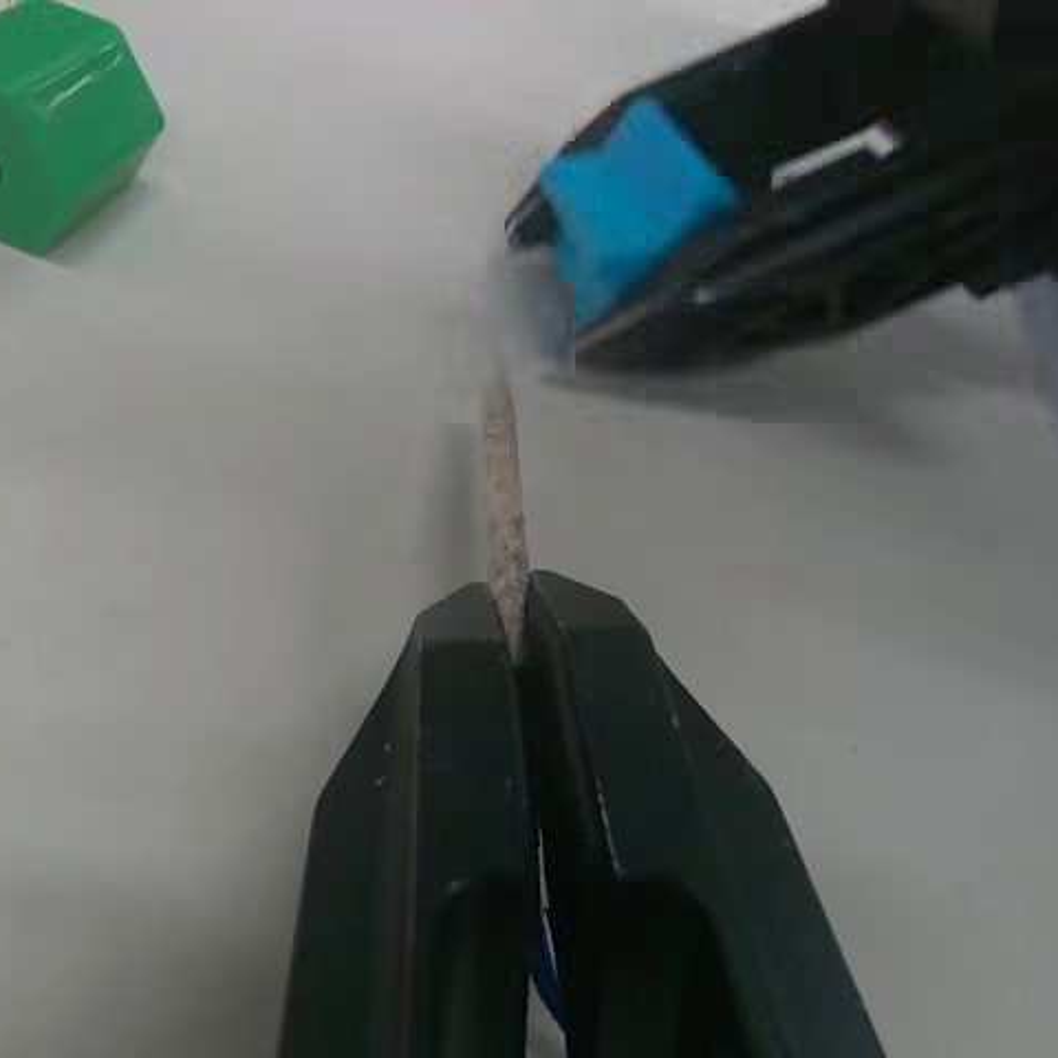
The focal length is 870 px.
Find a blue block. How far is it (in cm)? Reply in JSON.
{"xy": [633, 197], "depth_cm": 13.5}
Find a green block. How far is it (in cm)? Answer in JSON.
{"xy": [20, 115], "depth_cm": 12.7}
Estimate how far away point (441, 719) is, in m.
0.066
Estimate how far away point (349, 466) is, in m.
0.136
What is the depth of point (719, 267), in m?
0.128
